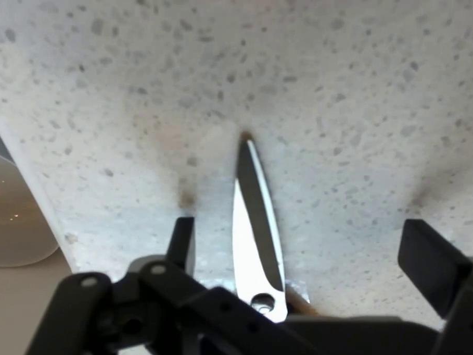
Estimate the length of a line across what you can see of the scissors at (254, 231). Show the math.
Actual span ≈ 2.0 cm
Endpoints: (232, 233), (278, 229)
Span in pixels = √((278 − 232)² + (233 − 229)²) = 46 px
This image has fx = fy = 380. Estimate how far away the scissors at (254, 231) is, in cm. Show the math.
Distance = focal length × actual span ÷ span in pixels = 380 × 2.0 ÷ 46 = 16.5 cm
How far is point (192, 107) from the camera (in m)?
0.124
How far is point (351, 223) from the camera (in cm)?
16.4
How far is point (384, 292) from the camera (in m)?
0.201
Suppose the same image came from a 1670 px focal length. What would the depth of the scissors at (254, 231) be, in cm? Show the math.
Distance = focal length × actual span ÷ span in pixels = 1670 × 2.0 ÷ 46 = 72.6 cm
